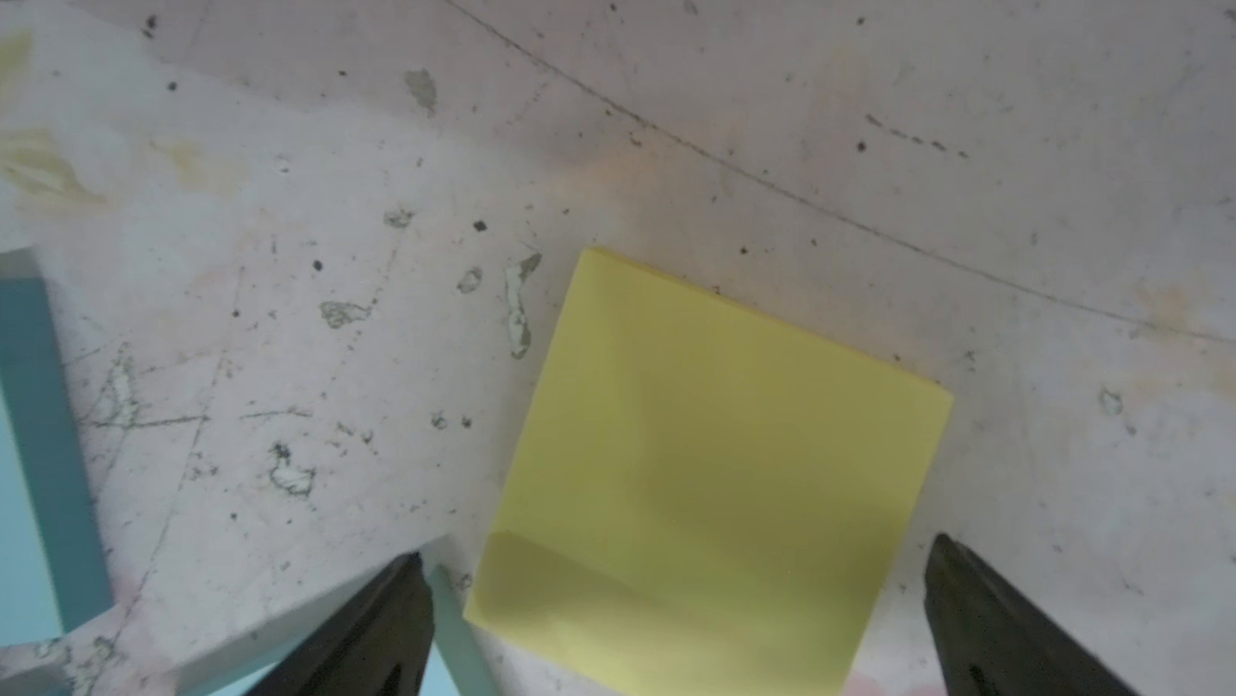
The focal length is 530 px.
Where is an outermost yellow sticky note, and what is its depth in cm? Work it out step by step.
Position in the image: (726, 449)
Edges: (624, 692), (772, 318)
Span in the image = √((772 - 624)² + (692 - 318)²) = 402 px
True span ≈ 7.8 cm
Depth = focal length × true span / span in the image = 530 × 7.8 / 402 = 10.3 cm
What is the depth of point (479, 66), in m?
0.114
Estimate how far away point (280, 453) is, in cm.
12.1
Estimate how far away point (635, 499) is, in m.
0.106
